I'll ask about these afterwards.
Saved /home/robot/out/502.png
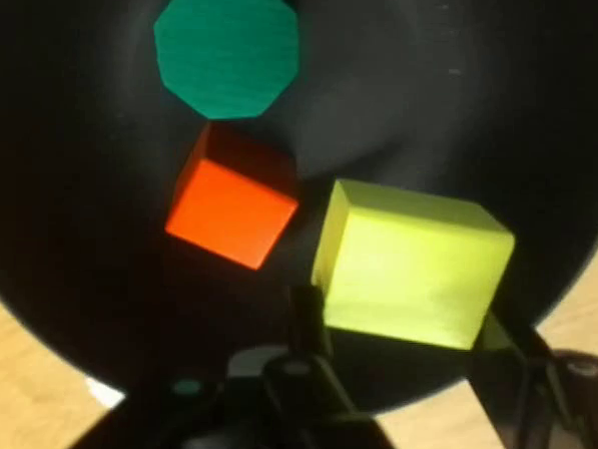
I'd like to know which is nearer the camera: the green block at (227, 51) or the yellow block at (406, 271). the yellow block
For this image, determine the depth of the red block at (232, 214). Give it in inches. approx. 8.7 inches
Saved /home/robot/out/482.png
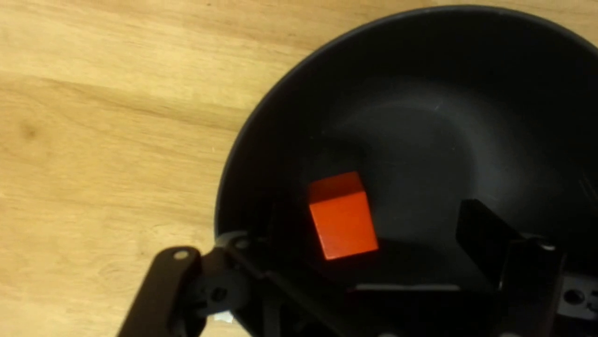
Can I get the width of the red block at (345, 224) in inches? approx. 1.1 inches
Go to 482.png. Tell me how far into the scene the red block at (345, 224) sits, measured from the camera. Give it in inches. approx. 6.6 inches
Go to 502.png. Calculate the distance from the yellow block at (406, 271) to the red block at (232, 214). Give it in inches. approx. 3.1 inches
